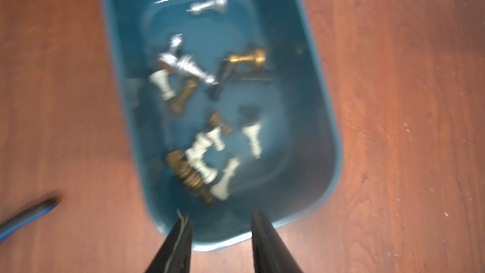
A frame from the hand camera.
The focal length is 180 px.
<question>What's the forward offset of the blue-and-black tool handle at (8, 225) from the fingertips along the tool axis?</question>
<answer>0.040 m</answer>
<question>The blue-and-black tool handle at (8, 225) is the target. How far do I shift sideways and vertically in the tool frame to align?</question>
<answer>0.193 m to the left / 0.069 m down</answer>
